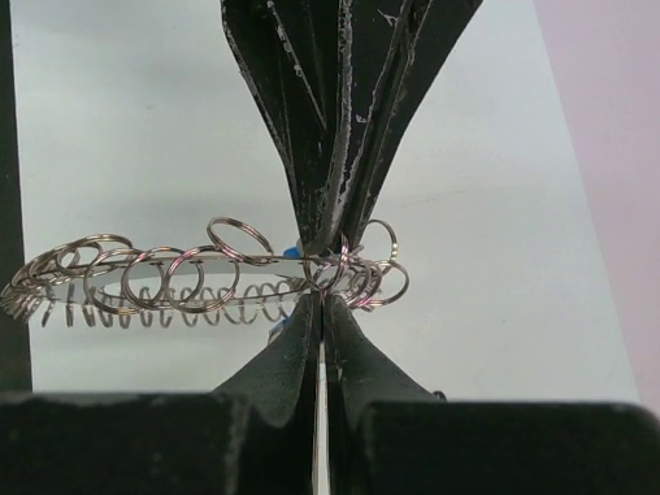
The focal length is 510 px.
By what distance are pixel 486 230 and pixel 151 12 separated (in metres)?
0.416

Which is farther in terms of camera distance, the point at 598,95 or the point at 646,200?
the point at 598,95

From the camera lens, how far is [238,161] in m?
0.447

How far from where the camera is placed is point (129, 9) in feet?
1.400

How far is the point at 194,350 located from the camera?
1.288ft

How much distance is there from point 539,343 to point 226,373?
15.02 inches

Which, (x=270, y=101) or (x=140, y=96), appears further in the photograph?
(x=140, y=96)

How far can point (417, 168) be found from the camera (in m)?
0.559

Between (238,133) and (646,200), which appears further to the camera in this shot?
(646,200)

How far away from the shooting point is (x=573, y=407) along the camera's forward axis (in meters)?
0.034

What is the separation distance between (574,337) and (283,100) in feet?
1.959

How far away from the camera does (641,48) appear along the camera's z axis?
0.640 m

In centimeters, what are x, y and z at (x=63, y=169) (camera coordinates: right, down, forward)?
(-19.8, -5.8, 37.3)

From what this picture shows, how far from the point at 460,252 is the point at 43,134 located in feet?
1.361

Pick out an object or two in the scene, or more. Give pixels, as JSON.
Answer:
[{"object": "keyring", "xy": [230, 278]}]

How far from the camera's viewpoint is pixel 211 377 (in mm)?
394

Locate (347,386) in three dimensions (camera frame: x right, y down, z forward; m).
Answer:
(0.003, 0.022, 0.081)

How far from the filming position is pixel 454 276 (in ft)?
1.807
